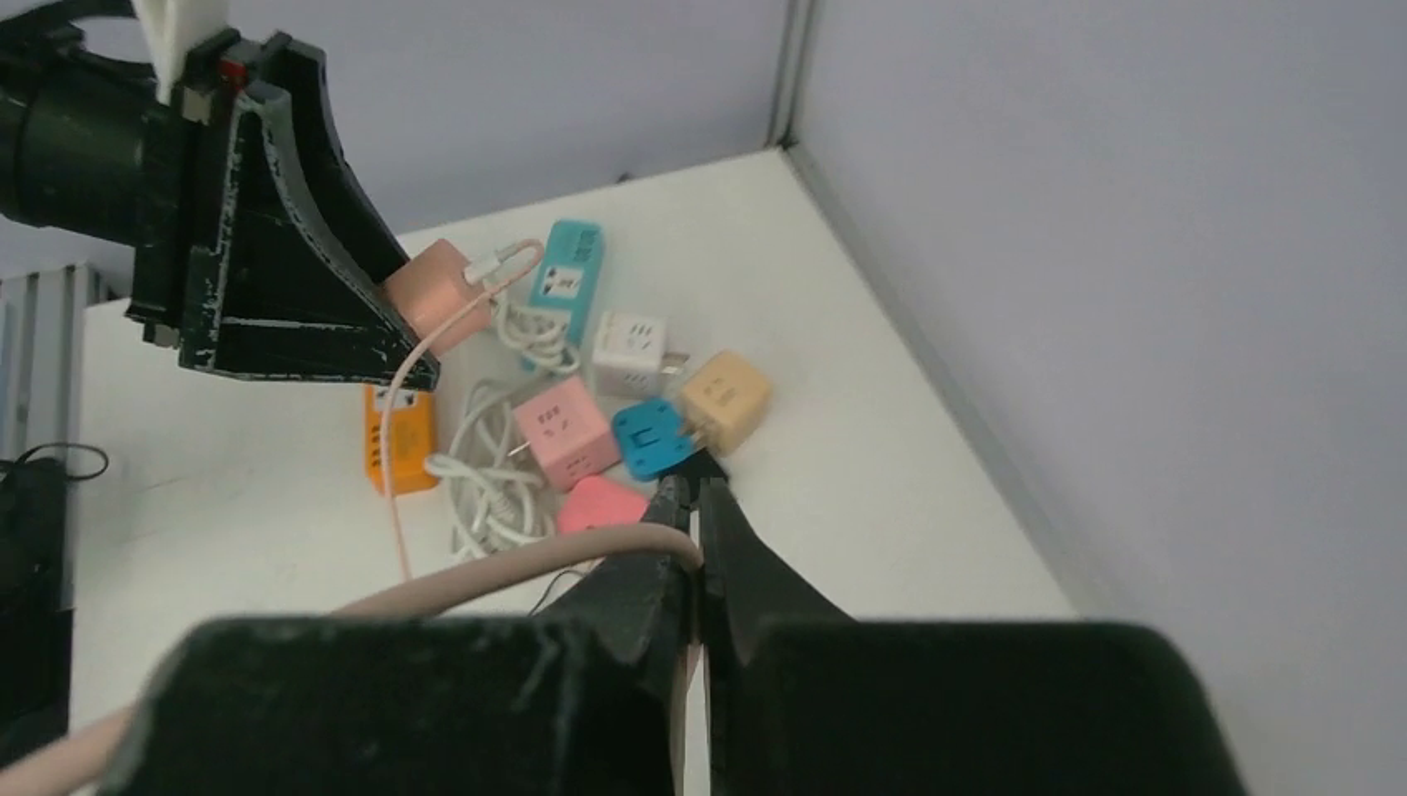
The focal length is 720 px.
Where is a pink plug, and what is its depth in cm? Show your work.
Position in the image: (564, 427)
Edge pixels: (545, 392), (590, 475)
Span in the image = √((590 − 545)² + (475 − 392)²) = 94 px
Actual span ≈ 7.2 cm
Depth = focal length × actual span ÷ span in the image = 720 × 7.2 ÷ 94 = 55.1 cm
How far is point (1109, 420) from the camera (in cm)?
48.8
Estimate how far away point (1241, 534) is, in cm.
41.2
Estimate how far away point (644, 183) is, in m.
0.75
